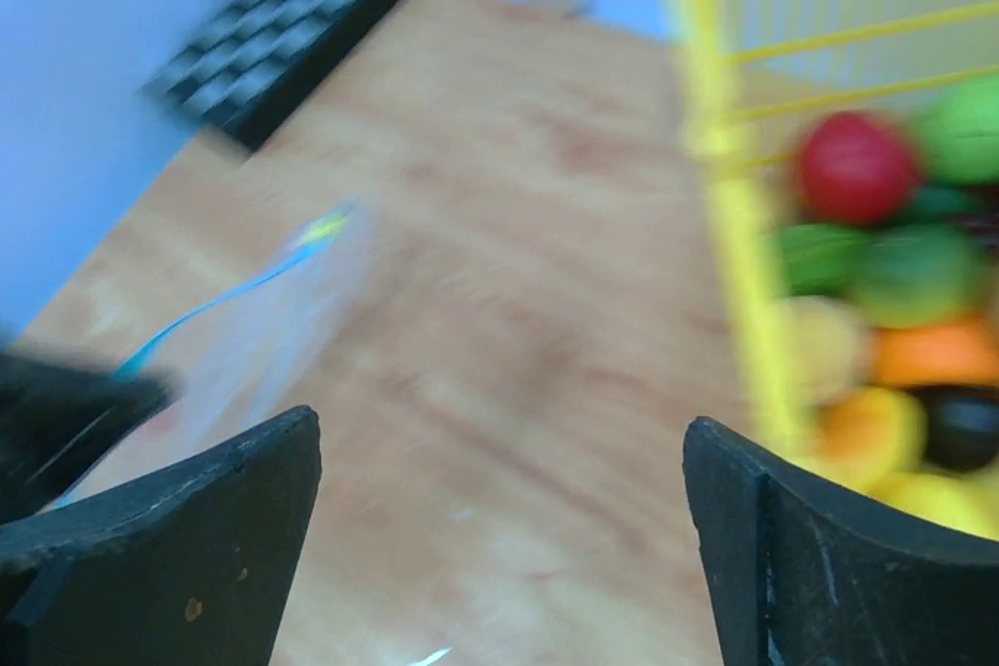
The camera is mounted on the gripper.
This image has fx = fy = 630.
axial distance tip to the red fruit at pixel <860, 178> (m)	0.251
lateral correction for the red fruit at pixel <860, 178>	right
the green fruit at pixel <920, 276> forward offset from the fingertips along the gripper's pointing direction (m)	0.196
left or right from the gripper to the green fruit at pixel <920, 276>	right
